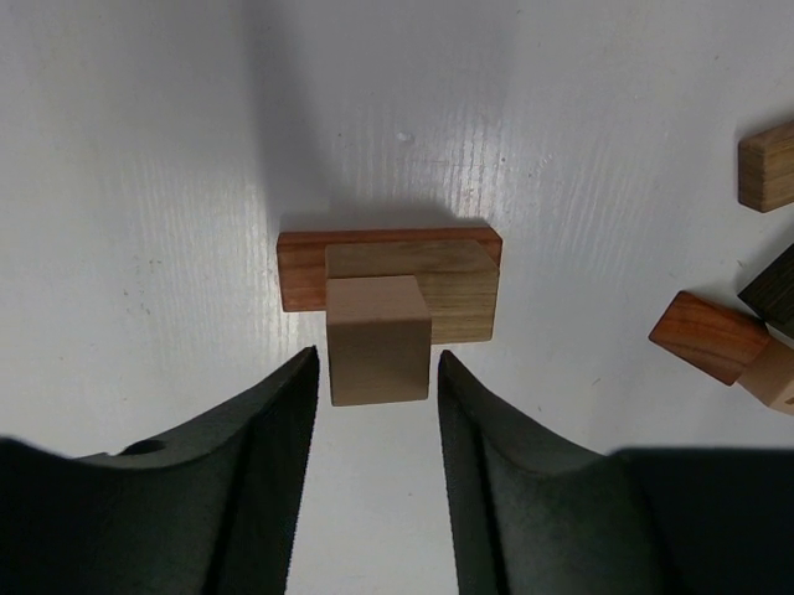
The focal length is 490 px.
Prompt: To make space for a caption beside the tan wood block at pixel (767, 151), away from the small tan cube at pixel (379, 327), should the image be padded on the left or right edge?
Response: Right

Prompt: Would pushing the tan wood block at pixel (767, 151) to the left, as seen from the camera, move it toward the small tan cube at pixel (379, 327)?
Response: Yes

